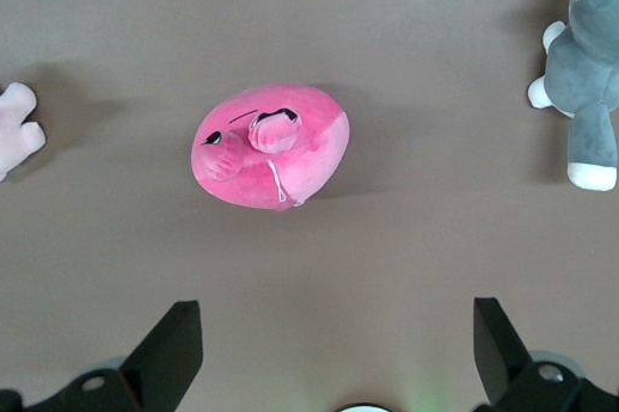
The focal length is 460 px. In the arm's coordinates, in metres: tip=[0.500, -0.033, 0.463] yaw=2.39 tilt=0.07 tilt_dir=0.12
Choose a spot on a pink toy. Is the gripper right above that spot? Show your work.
Pink toy: at (271, 145)
Spot straight below the gripper: (372, 123)
Gap right in the image ≈ -0.091 m
Gap up in the image ≈ 0.005 m (measured in the arm's xy plane; from this camera angle, the point appears below the landing spot)
Image right, in the arm's axes = (cos(yaw), sin(yaw)) = (cos(2.39), sin(2.39)) = (-0.731, 0.683)
Image up, in the arm's axes = (-sin(yaw), cos(yaw)) = (-0.683, -0.731)
Move = gap right × image right + gap up × image up = -0.091 × (-0.731, 0.683) + 0.005 × (-0.683, -0.731) = (0.063, -0.066) m
New position = tip + move = (0.500, -0.033) + (0.063, -0.066) = (0.563, -0.099) m
Length of the move = √(0.063² + (-0.066)²) = 0.091 m
Lined up (within 0.02 m)? 0.091 ≥ 0.02, so no
